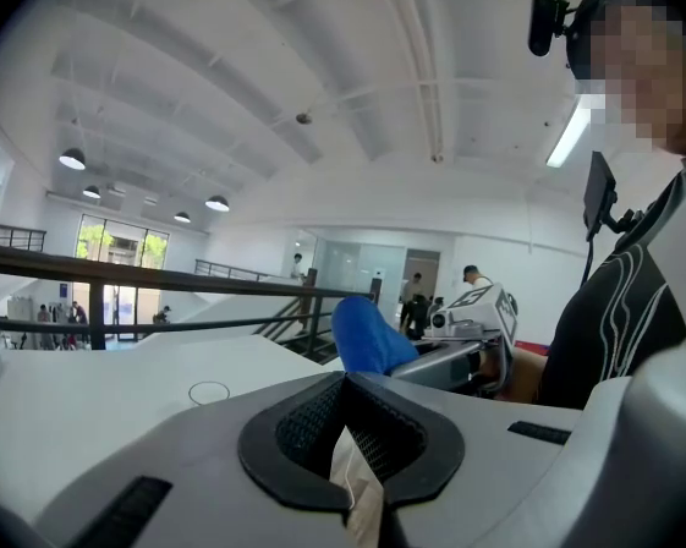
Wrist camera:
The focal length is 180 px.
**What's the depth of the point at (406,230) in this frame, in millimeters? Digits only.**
3011

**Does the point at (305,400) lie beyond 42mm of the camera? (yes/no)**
yes

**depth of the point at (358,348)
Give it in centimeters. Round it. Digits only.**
14

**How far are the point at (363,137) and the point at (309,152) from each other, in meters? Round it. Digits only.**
1.37

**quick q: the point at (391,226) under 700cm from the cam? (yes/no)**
yes

